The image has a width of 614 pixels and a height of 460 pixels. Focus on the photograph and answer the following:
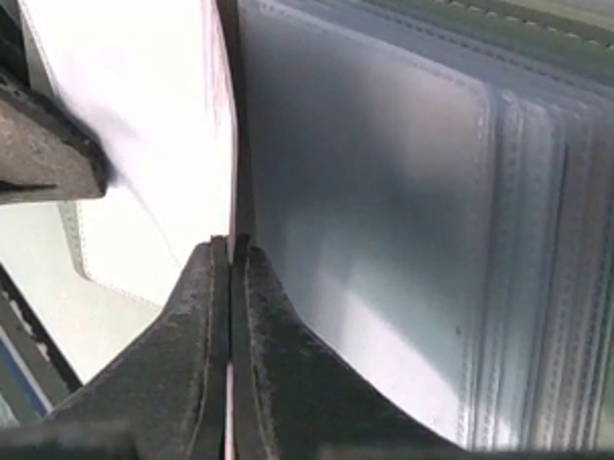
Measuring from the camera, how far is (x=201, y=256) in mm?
135

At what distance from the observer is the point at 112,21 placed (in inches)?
7.04

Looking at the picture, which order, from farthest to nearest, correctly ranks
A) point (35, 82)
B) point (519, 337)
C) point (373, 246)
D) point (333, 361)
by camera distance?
point (35, 82) > point (373, 246) > point (519, 337) > point (333, 361)

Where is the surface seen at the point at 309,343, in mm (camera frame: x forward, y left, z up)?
(100, 0, -13)

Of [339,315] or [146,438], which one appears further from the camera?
[339,315]

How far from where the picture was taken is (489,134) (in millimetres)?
120

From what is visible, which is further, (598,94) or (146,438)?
(598,94)

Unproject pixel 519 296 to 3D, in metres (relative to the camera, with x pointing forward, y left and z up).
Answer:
(0.129, -0.030, -0.009)

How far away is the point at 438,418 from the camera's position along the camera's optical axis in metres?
0.160

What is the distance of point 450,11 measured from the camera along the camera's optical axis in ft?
0.413

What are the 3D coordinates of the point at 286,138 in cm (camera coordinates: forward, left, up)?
(16.2, 0.4, 1.7)

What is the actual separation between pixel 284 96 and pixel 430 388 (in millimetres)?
58

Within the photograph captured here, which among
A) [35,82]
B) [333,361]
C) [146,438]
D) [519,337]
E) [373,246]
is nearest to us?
[146,438]

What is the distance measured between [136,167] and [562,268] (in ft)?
0.354

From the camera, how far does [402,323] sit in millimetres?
157

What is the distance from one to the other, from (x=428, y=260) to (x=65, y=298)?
0.232 metres

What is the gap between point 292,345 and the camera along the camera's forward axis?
0.325ft

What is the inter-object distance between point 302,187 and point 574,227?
6.0 centimetres

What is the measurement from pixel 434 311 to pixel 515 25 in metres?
0.051

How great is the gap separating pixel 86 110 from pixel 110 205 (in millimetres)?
25

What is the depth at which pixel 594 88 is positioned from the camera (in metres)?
0.112

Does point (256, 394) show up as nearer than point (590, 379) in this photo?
Yes

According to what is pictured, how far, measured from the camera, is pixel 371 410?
0.273 ft
